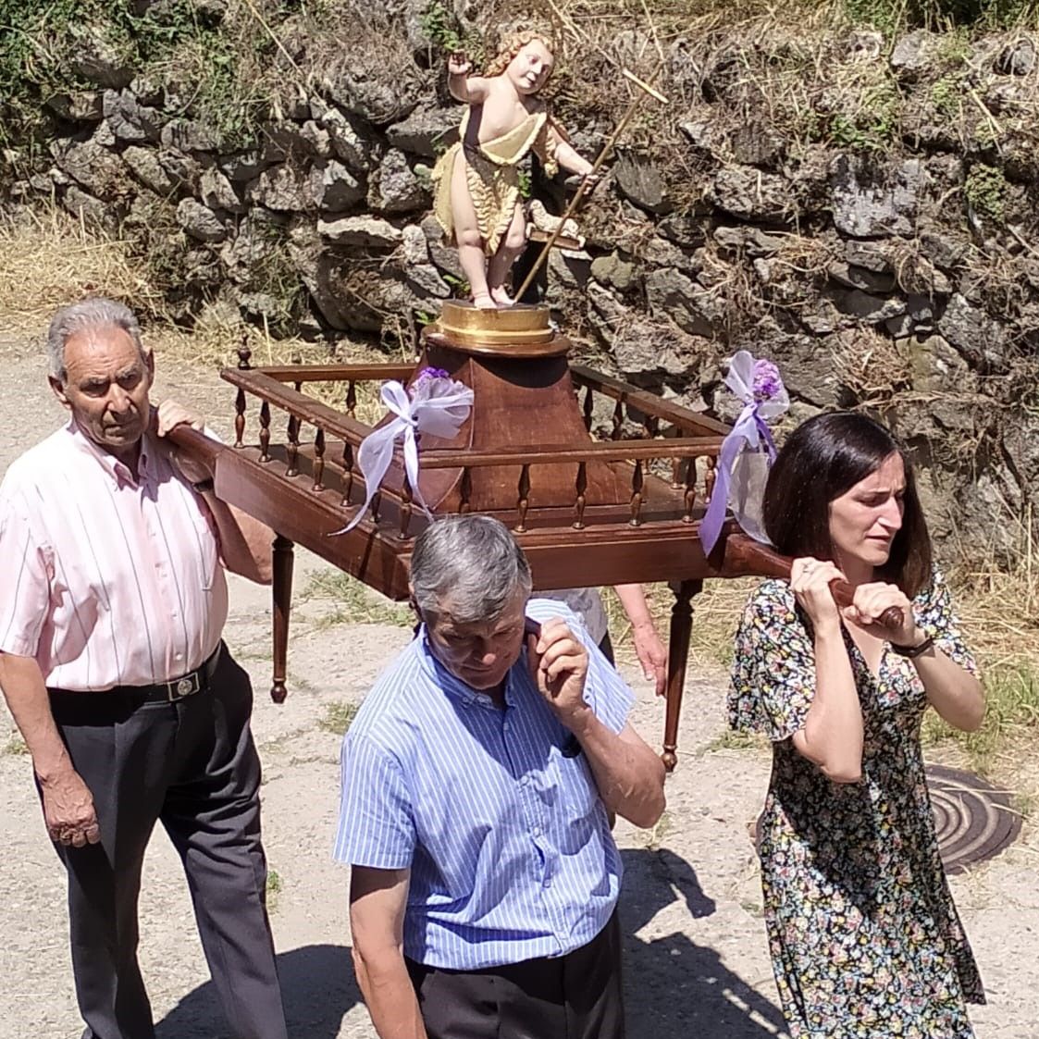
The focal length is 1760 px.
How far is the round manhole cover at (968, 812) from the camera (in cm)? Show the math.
Opposite edges: (957, 768), (957, 874)
Physical size ≈ 33.5 cm
Size in pixels = 874 - 768 = 106 px
Depth = focal length × physical size / size in pixels = 1760 × 33.5 / 106 = 556.2 cm
